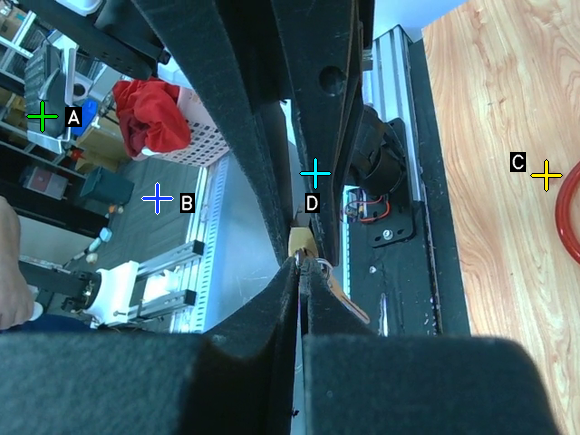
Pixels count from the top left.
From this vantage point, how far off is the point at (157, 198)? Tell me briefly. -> That's 3.417 meters.
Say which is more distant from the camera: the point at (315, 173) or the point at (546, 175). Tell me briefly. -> It's the point at (546, 175).
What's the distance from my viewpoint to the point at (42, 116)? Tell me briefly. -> It's 0.604 meters away.
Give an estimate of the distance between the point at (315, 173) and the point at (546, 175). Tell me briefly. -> They're about 0.380 meters apart.
